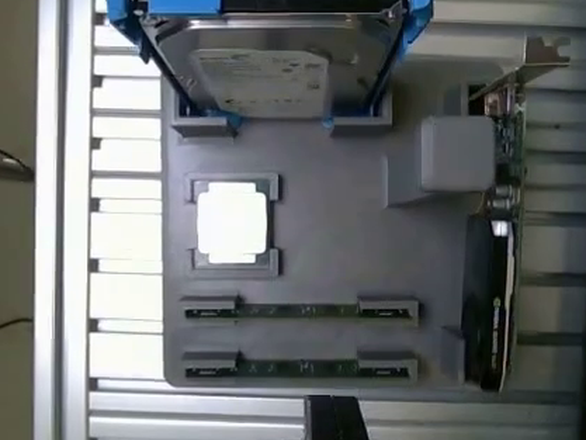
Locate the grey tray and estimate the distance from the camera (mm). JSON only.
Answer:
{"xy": [319, 234], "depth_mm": 351}

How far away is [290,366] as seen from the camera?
34.9 cm

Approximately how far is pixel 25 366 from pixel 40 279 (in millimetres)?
979

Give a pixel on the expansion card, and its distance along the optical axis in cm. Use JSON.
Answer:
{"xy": [488, 291], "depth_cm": 28.2}

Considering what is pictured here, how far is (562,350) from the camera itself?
1.164 feet

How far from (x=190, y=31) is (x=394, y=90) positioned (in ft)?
0.573

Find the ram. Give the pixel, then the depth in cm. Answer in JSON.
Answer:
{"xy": [300, 366], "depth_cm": 34.9}

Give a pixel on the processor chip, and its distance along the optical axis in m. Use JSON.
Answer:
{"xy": [233, 222], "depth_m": 0.339}

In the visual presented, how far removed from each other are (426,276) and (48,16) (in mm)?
295

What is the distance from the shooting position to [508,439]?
0.353m

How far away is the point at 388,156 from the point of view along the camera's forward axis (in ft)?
1.154

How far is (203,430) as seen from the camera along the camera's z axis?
1.168 feet

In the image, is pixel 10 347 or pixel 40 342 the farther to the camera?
pixel 10 347

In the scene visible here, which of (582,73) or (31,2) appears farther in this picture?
(31,2)

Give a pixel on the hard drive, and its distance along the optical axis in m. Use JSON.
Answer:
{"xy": [262, 59], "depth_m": 0.243}

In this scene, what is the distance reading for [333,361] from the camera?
1.144 feet

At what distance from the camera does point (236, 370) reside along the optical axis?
1.102ft

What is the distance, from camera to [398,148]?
1.155 feet

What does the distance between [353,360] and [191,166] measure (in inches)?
6.32

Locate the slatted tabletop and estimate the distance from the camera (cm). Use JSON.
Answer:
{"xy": [127, 335], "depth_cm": 35.9}

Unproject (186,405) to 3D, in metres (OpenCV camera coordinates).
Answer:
(-0.070, 0.122, 0.357)

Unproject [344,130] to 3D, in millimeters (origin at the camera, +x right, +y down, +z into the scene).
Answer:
(31, -53, 334)

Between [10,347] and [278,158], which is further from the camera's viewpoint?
[10,347]
